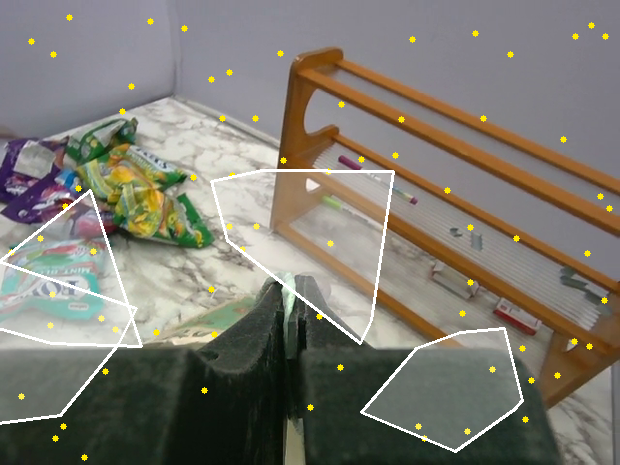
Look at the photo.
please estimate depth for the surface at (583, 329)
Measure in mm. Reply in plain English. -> Estimated at 429 mm.
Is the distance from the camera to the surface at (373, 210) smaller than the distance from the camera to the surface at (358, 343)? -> No
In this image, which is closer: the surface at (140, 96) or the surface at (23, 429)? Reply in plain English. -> The surface at (23, 429) is closer to the camera.
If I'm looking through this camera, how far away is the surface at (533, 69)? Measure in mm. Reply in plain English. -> Approximately 587 mm.
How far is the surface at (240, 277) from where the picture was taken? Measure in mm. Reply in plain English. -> Depth: 600 mm.
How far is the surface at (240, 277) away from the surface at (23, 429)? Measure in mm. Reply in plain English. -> Close to 579 mm.
